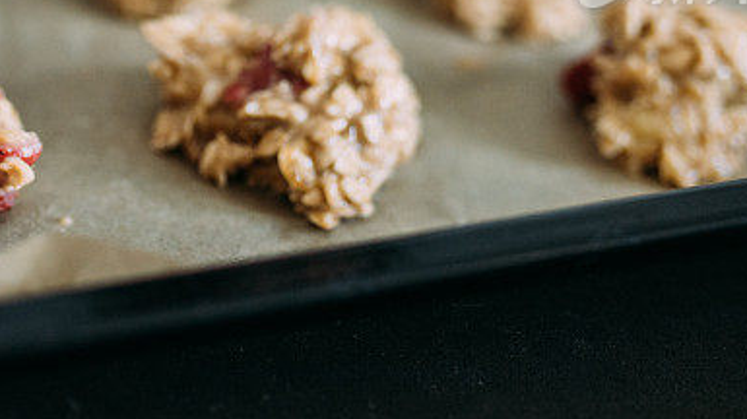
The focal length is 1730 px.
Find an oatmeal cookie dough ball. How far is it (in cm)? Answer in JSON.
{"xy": [286, 105], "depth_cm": 40.1}
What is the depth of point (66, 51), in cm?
46.8
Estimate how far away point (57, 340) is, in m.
0.318
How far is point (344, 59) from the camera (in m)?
0.414
